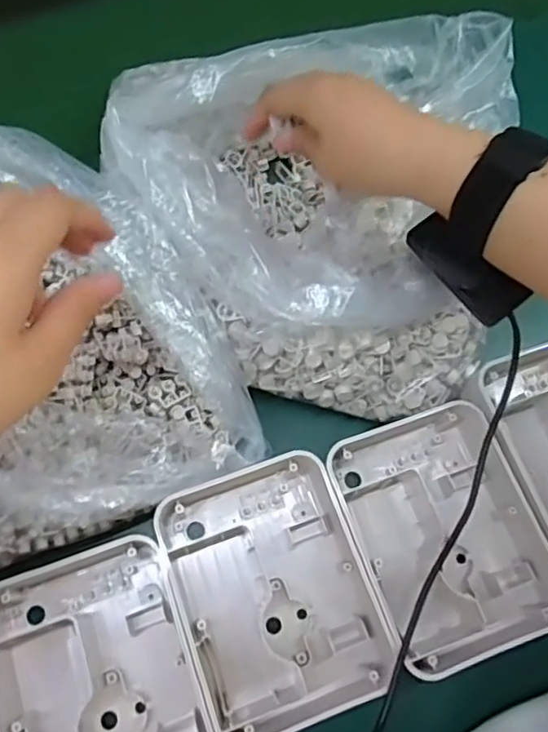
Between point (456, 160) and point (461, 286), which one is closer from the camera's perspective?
point (456, 160)

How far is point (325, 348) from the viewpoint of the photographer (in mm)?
350

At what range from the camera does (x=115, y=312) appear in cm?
35.3

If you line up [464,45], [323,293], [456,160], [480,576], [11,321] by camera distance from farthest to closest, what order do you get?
1. [464,45]
2. [480,576]
3. [323,293]
4. [456,160]
5. [11,321]

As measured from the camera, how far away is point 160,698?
0.334m

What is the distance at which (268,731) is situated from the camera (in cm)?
31.3

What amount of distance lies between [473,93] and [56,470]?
1.165 ft

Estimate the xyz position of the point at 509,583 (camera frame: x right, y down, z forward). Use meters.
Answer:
(0.136, 0.125, 0.363)

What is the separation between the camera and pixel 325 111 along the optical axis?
0.311 meters

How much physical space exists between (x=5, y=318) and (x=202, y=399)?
0.160 meters

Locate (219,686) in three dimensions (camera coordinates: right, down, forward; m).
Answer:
(-0.029, 0.168, 0.327)

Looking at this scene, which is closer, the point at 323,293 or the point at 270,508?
the point at 323,293

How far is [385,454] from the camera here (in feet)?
1.263

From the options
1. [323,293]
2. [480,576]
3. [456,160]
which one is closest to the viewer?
[456,160]

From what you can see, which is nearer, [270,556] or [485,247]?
[485,247]

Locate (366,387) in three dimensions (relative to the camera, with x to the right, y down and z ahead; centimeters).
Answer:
(5.5, 1.2, 37.1)

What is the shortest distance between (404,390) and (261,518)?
116 mm

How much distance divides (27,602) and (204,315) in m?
0.189

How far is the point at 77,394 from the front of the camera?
34.0cm

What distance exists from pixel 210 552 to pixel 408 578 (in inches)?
4.56

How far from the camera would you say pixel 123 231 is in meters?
0.326

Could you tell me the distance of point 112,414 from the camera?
345mm

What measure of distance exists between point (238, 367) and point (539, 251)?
0.558 ft
